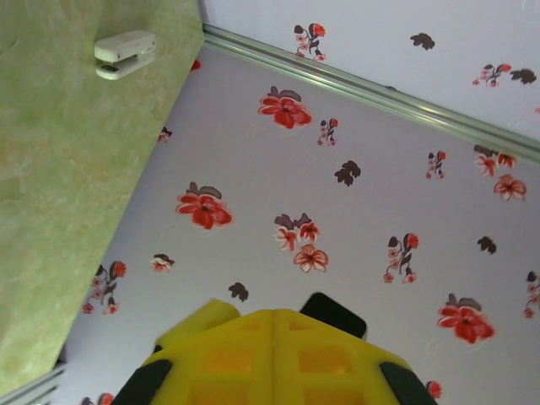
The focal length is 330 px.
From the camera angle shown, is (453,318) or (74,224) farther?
(453,318)

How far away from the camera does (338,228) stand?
694mm

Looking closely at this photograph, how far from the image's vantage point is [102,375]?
0.63 m

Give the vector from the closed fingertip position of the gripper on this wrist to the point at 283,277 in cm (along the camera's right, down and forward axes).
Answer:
(2.5, 12.2, 57.8)

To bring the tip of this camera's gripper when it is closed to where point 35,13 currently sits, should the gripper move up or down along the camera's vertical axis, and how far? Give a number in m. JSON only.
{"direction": "up", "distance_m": 0.207}

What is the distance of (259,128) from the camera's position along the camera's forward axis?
2.366ft

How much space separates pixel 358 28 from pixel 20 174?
1.831ft

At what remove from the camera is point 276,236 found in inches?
27.00

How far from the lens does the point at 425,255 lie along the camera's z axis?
69.1cm

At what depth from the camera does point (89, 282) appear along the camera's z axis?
60.1 cm

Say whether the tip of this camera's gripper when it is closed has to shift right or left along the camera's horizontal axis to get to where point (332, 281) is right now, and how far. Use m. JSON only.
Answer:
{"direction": "right", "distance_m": 0.125}

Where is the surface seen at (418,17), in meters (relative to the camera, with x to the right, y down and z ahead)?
(0.236, -0.293, 0.521)

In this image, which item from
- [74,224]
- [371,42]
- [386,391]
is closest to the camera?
[386,391]

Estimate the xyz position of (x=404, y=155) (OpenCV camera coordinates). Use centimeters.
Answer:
(29.4, -10.2, 72.2)

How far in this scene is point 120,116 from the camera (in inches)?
19.87

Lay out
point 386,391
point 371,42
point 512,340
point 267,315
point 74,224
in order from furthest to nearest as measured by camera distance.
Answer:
point 512,340
point 371,42
point 74,224
point 267,315
point 386,391

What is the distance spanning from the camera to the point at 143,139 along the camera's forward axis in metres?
0.60

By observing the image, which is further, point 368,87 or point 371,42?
point 368,87

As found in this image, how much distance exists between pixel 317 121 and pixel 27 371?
0.69 m

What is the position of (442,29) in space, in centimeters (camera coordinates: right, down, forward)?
(27.7, -27.7, 52.7)

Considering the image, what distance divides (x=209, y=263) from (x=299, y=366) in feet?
2.05

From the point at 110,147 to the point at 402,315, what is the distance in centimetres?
62.5

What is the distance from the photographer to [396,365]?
62 mm

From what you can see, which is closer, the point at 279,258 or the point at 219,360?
the point at 219,360

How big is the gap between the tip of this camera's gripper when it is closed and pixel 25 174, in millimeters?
388

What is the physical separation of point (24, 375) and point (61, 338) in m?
0.07

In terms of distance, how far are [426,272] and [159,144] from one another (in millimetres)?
622
